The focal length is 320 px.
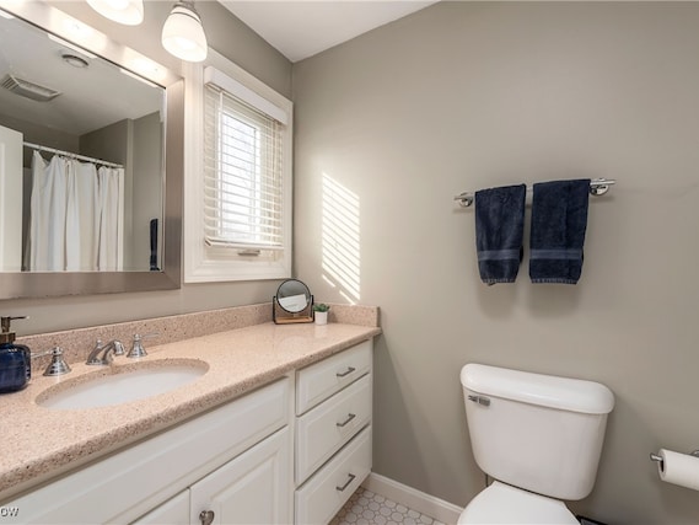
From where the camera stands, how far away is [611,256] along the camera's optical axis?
3.85 ft

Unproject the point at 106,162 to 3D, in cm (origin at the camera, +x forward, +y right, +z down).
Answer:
(111, -86, -35)

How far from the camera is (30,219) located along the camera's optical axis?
0.93 meters

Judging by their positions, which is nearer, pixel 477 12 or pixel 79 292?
pixel 79 292

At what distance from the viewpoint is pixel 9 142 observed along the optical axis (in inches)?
35.2

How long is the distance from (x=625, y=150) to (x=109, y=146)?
6.02ft

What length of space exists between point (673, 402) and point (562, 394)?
365 millimetres

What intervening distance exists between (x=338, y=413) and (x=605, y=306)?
1091mm

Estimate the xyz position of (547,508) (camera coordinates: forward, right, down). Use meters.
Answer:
(1.02, 0.62, 0.78)

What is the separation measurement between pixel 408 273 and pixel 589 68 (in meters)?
1.04

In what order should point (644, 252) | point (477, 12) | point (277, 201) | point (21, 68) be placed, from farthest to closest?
point (277, 201), point (477, 12), point (644, 252), point (21, 68)

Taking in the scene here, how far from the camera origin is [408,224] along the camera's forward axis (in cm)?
155

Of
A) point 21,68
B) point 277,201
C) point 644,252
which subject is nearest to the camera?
point 21,68

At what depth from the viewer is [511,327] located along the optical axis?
4.38 ft

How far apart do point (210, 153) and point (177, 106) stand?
0.71ft

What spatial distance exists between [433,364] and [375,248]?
2.02 feet

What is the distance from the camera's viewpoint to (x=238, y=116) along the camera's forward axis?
1586 mm

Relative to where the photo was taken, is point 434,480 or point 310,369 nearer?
point 310,369

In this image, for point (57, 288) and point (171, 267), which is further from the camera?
point (171, 267)

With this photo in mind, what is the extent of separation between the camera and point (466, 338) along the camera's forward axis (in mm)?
1422

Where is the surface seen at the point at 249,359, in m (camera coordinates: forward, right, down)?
(1.06, -0.33, 0.32)

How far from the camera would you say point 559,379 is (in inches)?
47.5

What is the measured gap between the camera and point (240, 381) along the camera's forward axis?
2.84ft
